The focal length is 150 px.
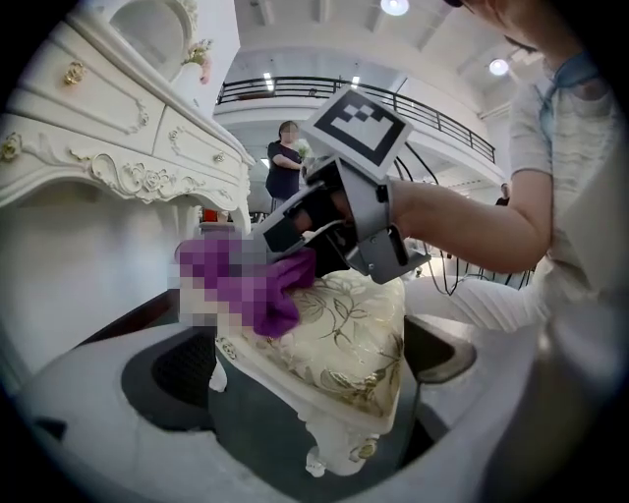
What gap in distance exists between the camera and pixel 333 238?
0.462 ft

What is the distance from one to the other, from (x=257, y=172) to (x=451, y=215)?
5.625 meters

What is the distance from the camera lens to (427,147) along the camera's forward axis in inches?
92.57

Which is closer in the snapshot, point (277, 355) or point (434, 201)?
point (277, 355)

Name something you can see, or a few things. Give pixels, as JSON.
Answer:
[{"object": "cloth", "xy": [270, 291]}]

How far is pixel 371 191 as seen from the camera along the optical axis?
105 mm

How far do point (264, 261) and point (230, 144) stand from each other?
1.640 ft

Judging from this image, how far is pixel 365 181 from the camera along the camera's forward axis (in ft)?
0.343

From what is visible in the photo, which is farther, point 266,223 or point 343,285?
point 343,285

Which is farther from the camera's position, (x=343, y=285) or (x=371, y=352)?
(x=343, y=285)

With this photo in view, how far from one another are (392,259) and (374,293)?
43 millimetres

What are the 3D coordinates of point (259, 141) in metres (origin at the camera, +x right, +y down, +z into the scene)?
(-1.436, -2.853, 3.325)

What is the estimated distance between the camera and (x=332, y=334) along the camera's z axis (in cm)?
8.9

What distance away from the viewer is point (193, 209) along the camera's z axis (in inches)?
25.59

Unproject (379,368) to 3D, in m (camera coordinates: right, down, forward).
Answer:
(0.039, 0.071, 0.069)

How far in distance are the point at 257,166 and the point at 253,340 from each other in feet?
18.287

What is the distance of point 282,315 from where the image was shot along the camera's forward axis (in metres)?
0.097

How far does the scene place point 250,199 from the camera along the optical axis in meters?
1.140
